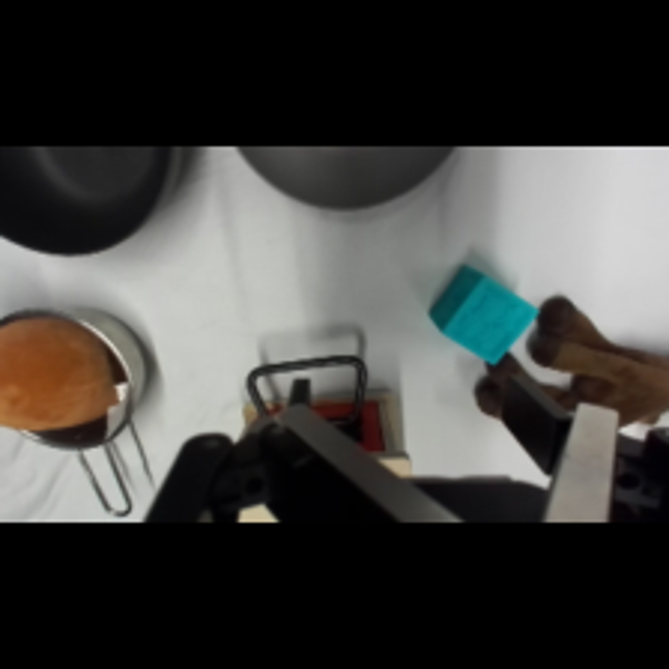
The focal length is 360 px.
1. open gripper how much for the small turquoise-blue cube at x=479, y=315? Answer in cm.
6.9
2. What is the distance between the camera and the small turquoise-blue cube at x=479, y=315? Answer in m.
0.285
